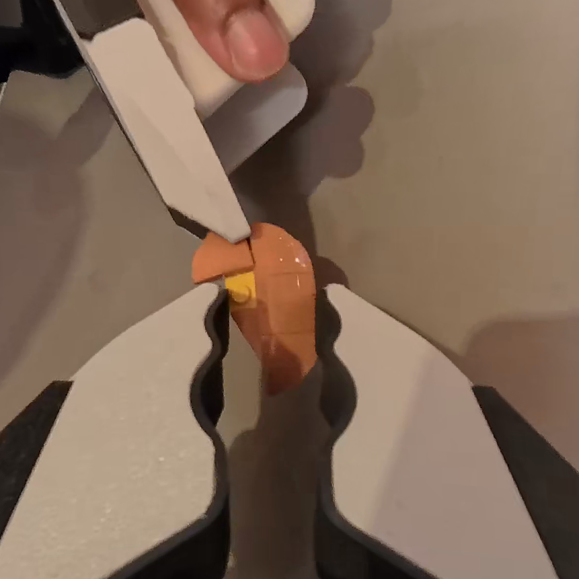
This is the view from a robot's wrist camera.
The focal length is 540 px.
So is the spot at column 31, row 136 further from the camera than 6 inches, would you say?

yes

Which of the two, the spot at column 275, row 449 or the spot at column 218, row 220, is further from the camera? Use a full sentence.

When the spot at column 275, row 449 and the spot at column 218, row 220 are compared by camera distance, the farther is the spot at column 275, row 449.

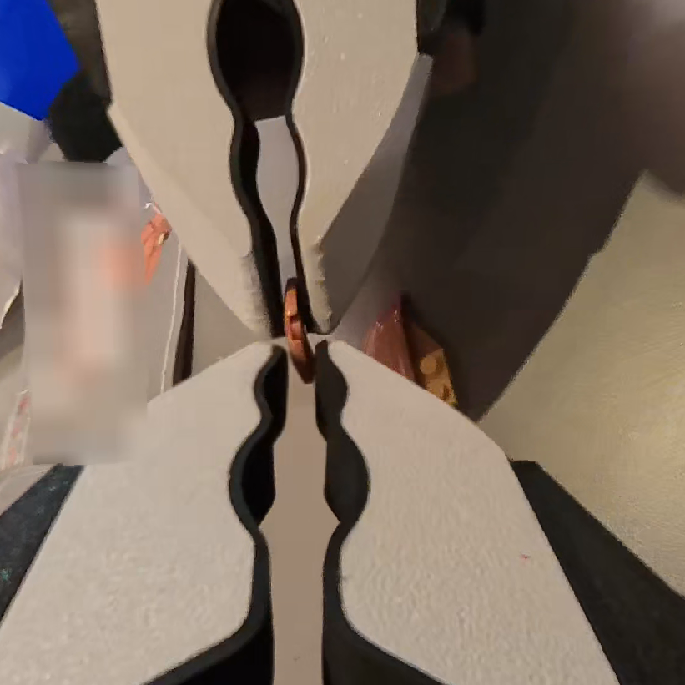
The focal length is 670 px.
So is the spot at column 120, row 0 further from the camera than 10 inches, would you say?

no

Which of the two, the spot at column 531, row 106 or the spot at column 513, row 383, is further from the camera? Use a full sentence.

When the spot at column 531, row 106 and the spot at column 513, row 383 are compared by camera distance, the farther is the spot at column 531, row 106.

